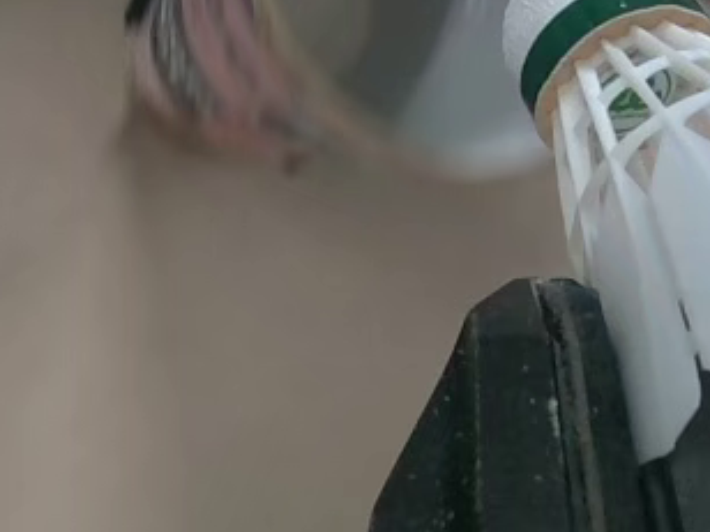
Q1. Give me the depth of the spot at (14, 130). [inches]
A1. 8.6 in

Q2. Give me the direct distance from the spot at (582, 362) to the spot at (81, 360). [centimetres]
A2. 16.0 cm

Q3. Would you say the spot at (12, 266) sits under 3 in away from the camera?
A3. No

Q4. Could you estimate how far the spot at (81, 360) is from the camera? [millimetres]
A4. 209 mm

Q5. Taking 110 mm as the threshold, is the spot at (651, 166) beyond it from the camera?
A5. No

